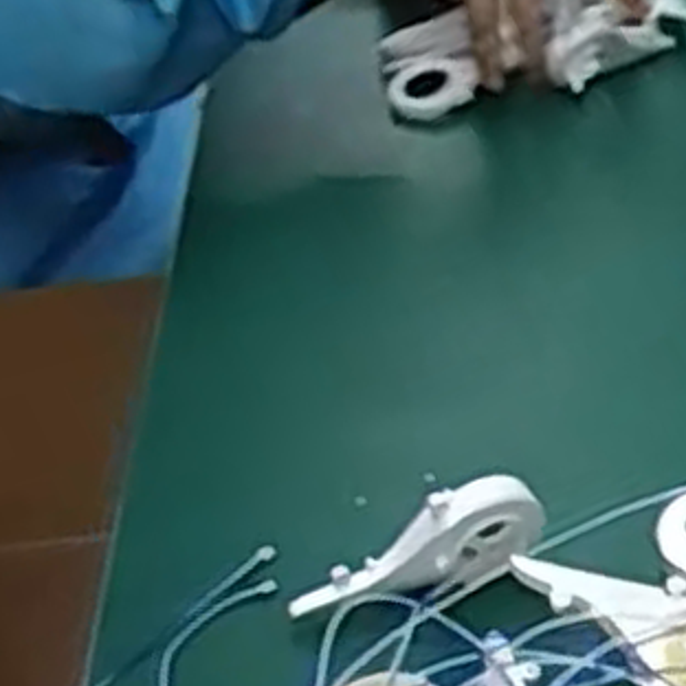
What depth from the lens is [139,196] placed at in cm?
106.2

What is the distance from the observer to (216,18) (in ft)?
2.548

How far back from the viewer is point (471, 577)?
531mm

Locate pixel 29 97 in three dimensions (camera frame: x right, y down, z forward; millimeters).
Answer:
(-159, -124, 787)

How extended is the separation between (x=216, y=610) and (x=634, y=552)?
155mm

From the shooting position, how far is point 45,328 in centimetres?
94.7

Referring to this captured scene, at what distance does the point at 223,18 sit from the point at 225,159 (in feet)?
0.312

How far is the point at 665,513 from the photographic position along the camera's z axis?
0.532 meters

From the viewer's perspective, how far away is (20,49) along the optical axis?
0.770m

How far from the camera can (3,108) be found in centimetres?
80.8

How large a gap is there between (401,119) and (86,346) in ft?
0.829

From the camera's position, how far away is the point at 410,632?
493mm

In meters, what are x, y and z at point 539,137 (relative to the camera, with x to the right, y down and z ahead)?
(0.111, -0.115, 0.835)

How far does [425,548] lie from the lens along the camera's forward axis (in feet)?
1.716

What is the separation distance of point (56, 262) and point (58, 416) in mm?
138

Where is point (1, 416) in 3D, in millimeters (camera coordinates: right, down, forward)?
(-222, 49, 989)
